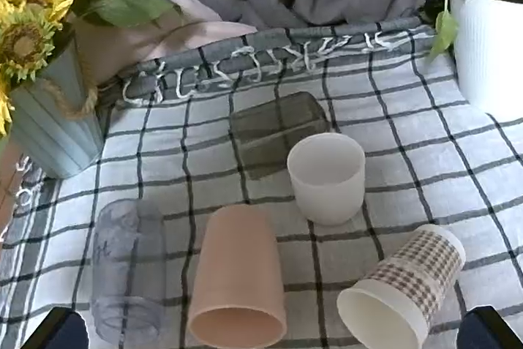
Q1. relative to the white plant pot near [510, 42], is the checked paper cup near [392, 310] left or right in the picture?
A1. left

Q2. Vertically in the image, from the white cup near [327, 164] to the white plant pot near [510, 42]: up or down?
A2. up

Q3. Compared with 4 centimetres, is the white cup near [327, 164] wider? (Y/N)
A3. Y.

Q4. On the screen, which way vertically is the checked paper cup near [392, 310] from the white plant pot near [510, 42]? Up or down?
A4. down

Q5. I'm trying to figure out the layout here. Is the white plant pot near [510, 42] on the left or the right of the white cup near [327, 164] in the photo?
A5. right

